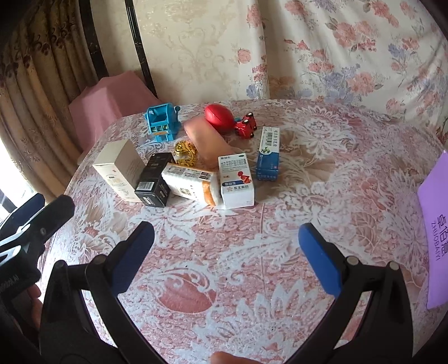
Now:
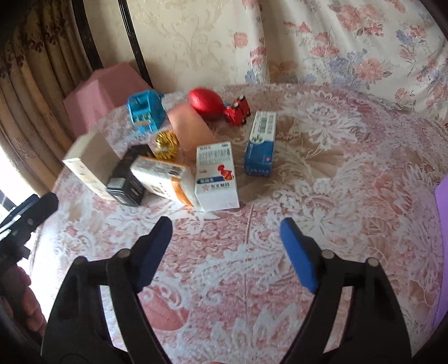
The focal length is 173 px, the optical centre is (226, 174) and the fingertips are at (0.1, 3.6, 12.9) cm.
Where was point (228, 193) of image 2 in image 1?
[247, 194]
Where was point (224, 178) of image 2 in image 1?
[244, 181]
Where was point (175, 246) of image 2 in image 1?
[201, 238]
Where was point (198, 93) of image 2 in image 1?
[213, 109]
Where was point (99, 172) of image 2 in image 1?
[129, 176]
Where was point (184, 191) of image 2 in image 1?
[211, 192]
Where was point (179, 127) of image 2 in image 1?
[197, 139]
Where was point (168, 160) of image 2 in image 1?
[191, 166]
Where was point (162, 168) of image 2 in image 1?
[192, 173]
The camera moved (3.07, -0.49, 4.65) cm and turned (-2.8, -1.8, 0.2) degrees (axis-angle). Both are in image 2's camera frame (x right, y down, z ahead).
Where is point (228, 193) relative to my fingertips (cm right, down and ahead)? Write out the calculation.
In image 1: (247, 194)
Lens distortion: small
With the camera's turn undone = (247, 194) rotated by (2.8, 1.8, -0.2) degrees = (252, 185)
Parallax in x = 252 - 228 = 24 px
Pixels from centre = 252 - 226 = 26 px
Depth = (focal length · move right - pixels from centre · move ahead) / parallax = (173 · 3.07 - 26 · 4.65) / 24 = (531.11 - 120.9) / 24 = 410.21 / 24 = 17.1 cm
Right of the camera = (x - centre x) · depth / focal length = (228 - 226) · 17.1 / 173 = 0.2 cm
Down from the camera = (y - centre y) · depth / focal length = (193 - 174) · 17.1 / 173 = 1.9 cm
From the fingertips = (right, down, depth) - fingertips = (0.2, 1.9, 17.1) - (0.1, 3.6, 12.9) = (0.1, -1.7, 4.2) cm
Between the fingers? no
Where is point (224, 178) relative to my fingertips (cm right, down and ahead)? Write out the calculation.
In image 1: (244, 181)
Lens distortion: small
With the camera's turn undone = (244, 181) rotated by (2.8, 1.8, -0.2) degrees = (250, 172)
Parallax in x = 250 - 224 = 26 px
Pixels from centre = 250 - 226 = 24 px
Depth = (focal length · move right - pixels from centre · move ahead) / parallax = (173 · 3.07 - 24 · 4.65) / 26 = (531.11 - 111.6) / 26 = 419.51 / 26 = 16.1 cm
Right of the camera = (x - centre x) · depth / focal length = (224 - 226) · 16.1 / 173 = -0.2 cm
Down from the camera = (y - centre y) · depth / focal length = (178 - 174) · 16.1 / 173 = 0.4 cm
From the fingertips = (right, down, depth) - fingertips = (-0.2, 0.4, 16.1) - (0.1, 3.6, 12.9) = (-0.3, -3.2, 3.2) cm
Between the fingers? no
